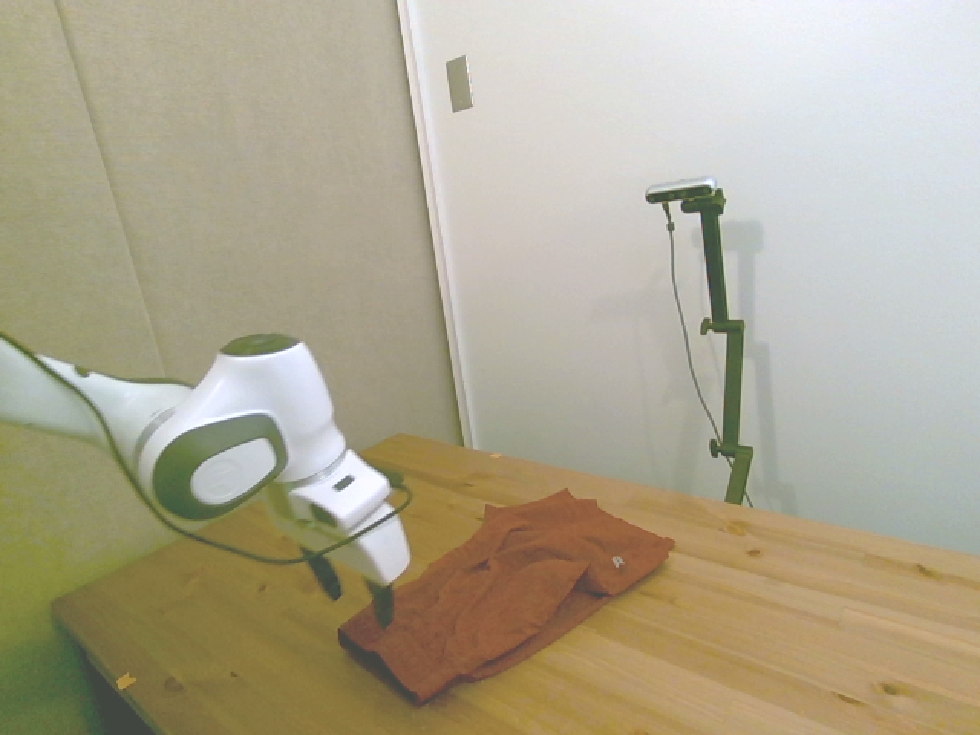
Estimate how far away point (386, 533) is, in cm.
58.8
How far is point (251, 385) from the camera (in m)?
0.528
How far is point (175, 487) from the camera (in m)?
0.487
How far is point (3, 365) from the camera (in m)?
0.452
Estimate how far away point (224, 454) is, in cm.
49.9
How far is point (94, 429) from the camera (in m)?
0.542
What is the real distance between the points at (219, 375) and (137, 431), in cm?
9.0
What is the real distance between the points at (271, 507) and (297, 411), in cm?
19.1
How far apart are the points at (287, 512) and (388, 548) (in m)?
0.108
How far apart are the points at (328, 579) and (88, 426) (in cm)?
31.4
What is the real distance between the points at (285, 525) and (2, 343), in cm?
33.4
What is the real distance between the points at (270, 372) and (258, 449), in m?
0.068
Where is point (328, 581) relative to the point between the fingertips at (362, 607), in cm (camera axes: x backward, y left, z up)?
-0.6, 4.1, 2.8
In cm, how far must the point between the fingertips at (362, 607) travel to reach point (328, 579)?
5.1
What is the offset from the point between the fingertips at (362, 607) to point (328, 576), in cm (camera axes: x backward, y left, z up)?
-0.5, 4.1, 3.4
